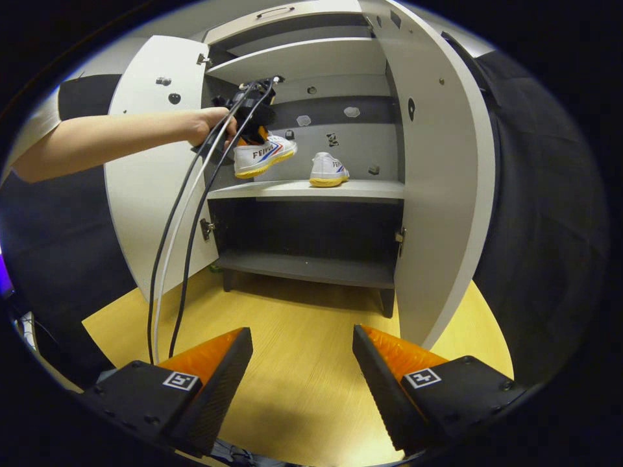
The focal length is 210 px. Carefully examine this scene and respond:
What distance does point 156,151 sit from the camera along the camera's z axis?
0.983 ft

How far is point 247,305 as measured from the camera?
51.0 centimetres

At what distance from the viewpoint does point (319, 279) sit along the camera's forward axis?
0.430 metres

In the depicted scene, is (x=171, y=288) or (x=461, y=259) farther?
(x=171, y=288)

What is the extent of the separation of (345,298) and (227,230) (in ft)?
1.318

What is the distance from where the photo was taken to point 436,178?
0.560 feet

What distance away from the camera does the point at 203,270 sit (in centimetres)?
69.5

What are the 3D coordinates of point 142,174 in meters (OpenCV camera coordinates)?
(-0.324, -0.134, 0.283)

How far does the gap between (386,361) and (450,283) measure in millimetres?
87

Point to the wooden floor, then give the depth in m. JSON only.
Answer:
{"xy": [305, 324], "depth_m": 0.439}

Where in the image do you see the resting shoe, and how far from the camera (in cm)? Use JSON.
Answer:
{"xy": [329, 170], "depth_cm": 36.3}

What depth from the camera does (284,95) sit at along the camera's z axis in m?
0.559

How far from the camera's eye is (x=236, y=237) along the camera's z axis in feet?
2.036

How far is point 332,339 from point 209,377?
381 millimetres

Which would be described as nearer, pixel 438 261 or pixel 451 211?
pixel 451 211

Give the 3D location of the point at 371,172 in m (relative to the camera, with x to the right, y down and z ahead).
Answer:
(0.186, -0.214, 0.591)

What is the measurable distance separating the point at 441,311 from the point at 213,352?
0.173m

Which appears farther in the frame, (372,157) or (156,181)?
(372,157)

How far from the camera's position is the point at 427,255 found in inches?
7.96
